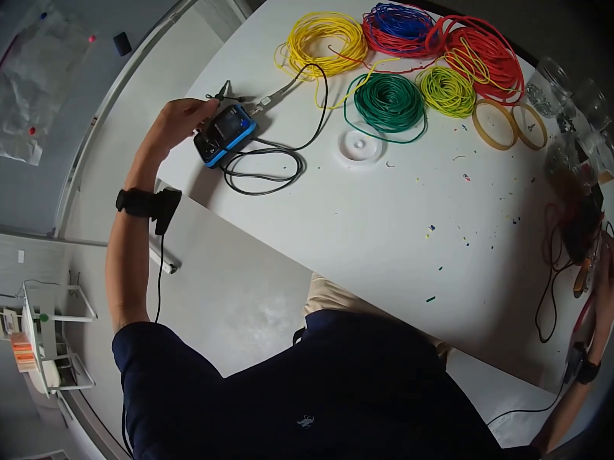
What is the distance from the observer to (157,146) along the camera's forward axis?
255 mm

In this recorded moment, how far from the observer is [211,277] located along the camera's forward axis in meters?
1.154

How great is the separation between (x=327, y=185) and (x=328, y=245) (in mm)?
78

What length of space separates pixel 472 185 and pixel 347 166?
18.1cm

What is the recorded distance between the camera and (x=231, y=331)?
1.099 m

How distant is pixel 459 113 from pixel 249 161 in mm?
326

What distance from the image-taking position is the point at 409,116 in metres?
0.271

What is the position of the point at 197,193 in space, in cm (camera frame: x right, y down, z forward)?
(-17.8, -6.0, 35.5)

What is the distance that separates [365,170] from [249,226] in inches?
6.92

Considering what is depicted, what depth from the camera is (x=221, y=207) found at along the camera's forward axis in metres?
0.339

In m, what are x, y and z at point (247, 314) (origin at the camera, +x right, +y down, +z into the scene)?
(-0.288, 0.424, 1.096)

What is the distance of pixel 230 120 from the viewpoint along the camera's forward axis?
1.060 feet

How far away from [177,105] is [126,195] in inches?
6.49

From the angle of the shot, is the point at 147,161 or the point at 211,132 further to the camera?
the point at 211,132

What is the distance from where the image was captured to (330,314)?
18.36 inches

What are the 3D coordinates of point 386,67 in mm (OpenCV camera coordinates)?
(139, -266, 305)

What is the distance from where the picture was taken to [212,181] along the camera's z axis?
34.7cm

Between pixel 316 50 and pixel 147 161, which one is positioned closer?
pixel 147 161

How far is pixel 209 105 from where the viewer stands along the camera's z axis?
31.1cm

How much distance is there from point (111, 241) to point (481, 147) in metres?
0.536
